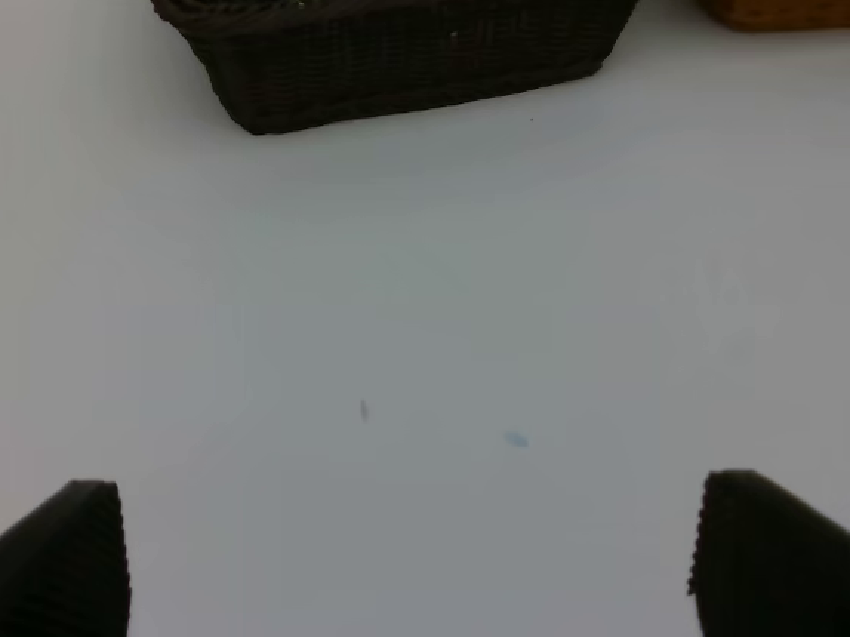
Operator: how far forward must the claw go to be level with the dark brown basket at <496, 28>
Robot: Close to 405 mm.
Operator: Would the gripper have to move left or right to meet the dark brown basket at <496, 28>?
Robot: It's right for the dark brown basket at <496, 28>.
